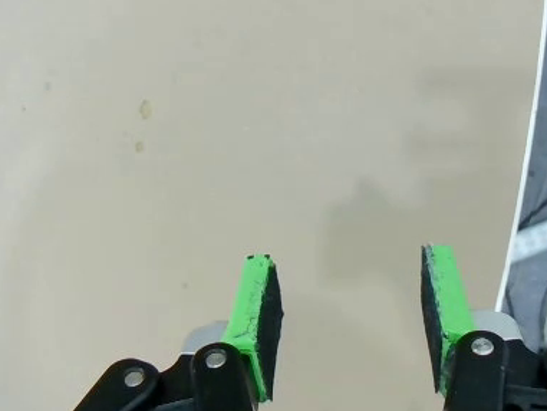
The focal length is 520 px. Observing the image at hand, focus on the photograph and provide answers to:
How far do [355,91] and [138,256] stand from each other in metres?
0.170

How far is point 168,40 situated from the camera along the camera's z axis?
29.7 centimetres

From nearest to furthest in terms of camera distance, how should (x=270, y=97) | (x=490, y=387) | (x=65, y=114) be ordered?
(x=490, y=387) < (x=270, y=97) < (x=65, y=114)

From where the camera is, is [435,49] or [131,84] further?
[131,84]

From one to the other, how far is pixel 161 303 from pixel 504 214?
21.8cm

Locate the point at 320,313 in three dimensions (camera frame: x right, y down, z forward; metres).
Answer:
(0.027, 0.065, 0.307)

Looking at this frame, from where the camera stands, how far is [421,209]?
0.924ft

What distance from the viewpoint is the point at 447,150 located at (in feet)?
0.892

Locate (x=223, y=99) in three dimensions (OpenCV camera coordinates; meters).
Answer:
(-0.030, -0.060, 0.295)

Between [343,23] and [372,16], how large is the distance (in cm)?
1.6

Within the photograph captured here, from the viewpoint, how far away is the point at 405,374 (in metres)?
0.303

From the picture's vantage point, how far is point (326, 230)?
296 mm

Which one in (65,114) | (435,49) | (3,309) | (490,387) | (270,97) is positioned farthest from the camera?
(3,309)

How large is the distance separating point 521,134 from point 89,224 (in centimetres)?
27.2

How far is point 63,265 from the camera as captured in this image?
1.126ft

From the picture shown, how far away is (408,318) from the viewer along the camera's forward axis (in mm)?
295

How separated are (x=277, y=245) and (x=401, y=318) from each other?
0.084m

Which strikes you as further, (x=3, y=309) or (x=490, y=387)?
(x=3, y=309)

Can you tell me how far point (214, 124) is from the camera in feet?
0.982

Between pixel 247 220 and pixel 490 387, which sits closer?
pixel 490 387

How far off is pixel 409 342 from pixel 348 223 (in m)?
0.082

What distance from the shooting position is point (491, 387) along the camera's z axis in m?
0.090

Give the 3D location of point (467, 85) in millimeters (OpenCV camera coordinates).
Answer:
(104, -64, 263)
